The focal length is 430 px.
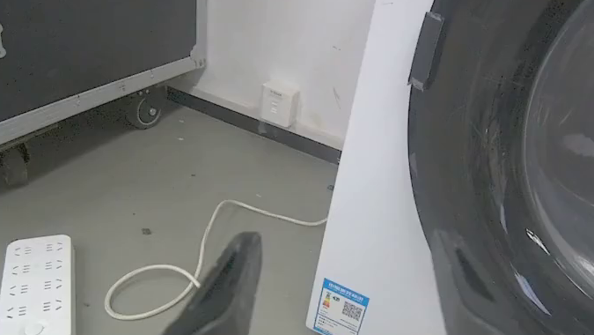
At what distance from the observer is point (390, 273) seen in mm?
516

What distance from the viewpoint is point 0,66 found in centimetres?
74.6

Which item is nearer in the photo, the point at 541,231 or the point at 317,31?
the point at 541,231

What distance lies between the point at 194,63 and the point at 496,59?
96.6 centimetres

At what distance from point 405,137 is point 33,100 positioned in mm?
690

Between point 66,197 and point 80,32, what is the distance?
31.8 cm

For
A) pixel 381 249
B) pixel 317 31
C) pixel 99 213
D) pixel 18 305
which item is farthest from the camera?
pixel 317 31

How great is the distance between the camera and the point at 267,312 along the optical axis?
0.688 meters

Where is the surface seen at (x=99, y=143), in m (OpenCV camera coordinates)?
(-0.474, -0.054, 1.112)

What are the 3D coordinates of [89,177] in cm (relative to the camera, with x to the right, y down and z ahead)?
(-44.3, 2.5, 98.0)

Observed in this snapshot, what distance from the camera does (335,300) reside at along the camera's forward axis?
581 mm

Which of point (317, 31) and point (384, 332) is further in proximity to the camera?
point (317, 31)

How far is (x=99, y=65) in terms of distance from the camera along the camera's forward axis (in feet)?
3.059

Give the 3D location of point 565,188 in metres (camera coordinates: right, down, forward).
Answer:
(0.264, 0.019, 0.397)

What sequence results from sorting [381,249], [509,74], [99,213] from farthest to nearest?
[99,213]
[381,249]
[509,74]

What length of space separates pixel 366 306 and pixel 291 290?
0.690 feet

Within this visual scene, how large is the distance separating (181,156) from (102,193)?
0.224 metres

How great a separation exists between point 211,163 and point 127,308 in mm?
476

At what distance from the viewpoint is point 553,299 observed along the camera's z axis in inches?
15.24

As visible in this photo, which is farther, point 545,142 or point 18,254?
point 18,254

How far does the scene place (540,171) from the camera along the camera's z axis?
39.8 centimetres

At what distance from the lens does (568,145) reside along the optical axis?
0.385 meters

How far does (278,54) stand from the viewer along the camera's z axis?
1133 mm
